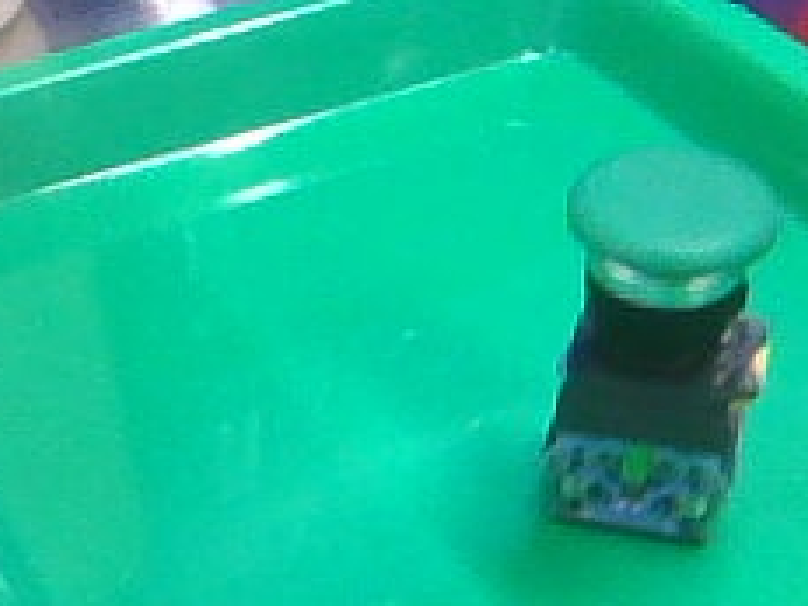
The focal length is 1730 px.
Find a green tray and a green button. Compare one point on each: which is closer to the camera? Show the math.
Green tray: at (194, 310), depth ~ 42.1 cm
Green button: at (676, 222), depth ~ 30.6 cm
Compare the depths: 30.6 < 42.1
Answer: green button
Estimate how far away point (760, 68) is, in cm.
43.9
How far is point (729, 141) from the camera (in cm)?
45.2
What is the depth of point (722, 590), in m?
0.336
